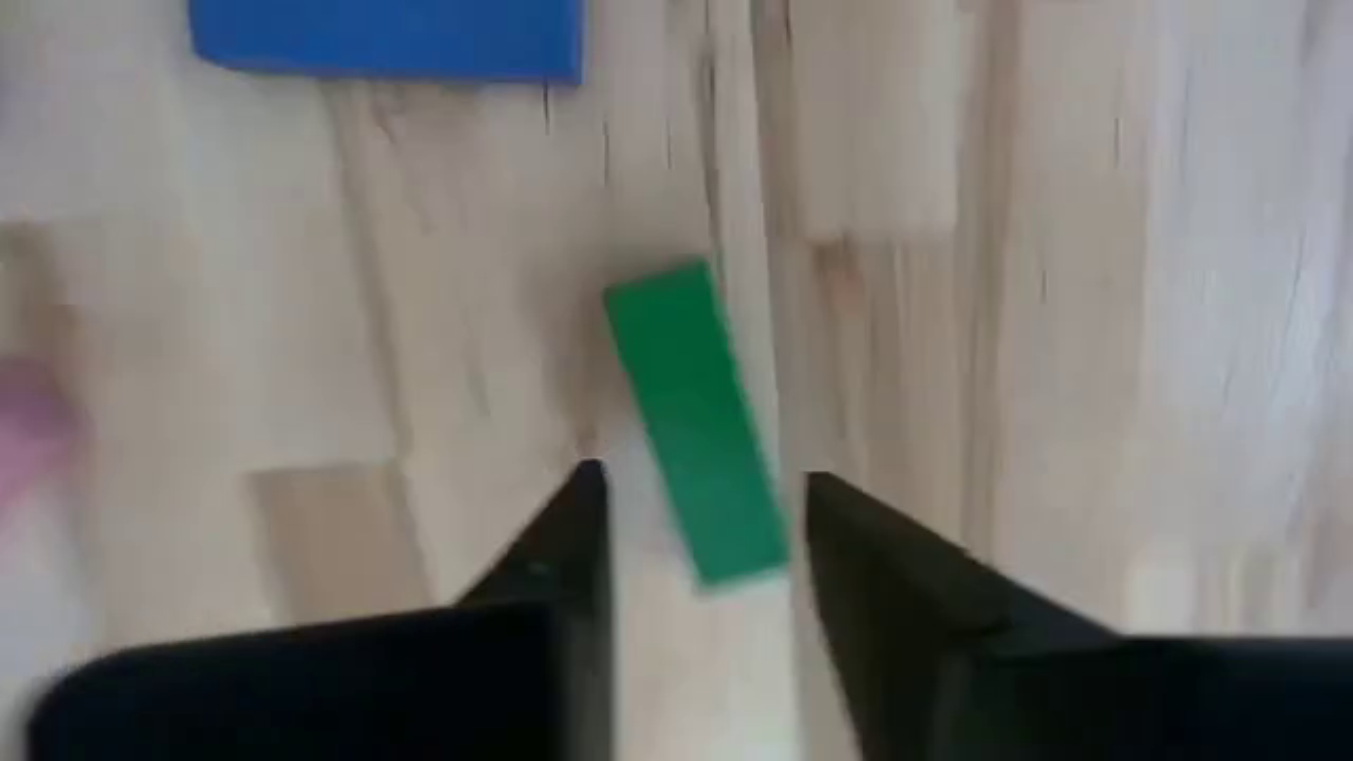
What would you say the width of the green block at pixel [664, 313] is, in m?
0.022
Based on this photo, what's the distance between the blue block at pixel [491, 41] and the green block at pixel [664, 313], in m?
0.064
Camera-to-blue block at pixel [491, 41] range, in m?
0.136
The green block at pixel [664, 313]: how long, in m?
0.070
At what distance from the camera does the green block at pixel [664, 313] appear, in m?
0.145
